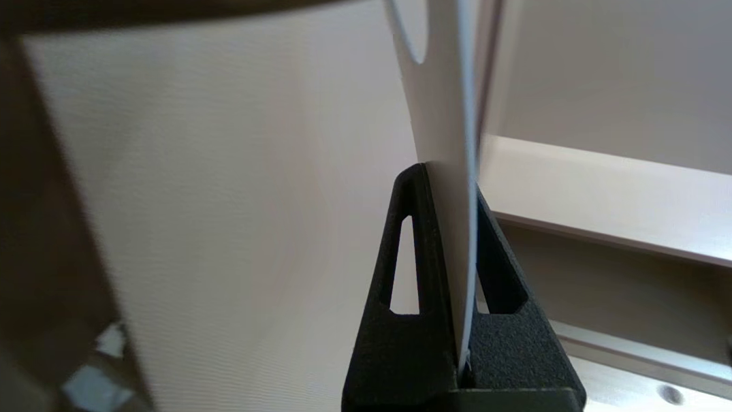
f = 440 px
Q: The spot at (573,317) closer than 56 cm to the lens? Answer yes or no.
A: No
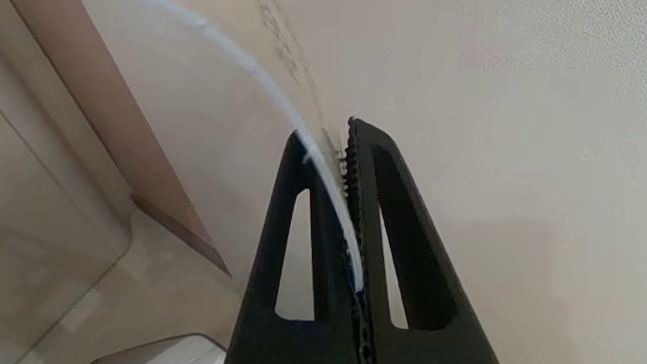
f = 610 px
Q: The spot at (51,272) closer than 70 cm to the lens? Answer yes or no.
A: No
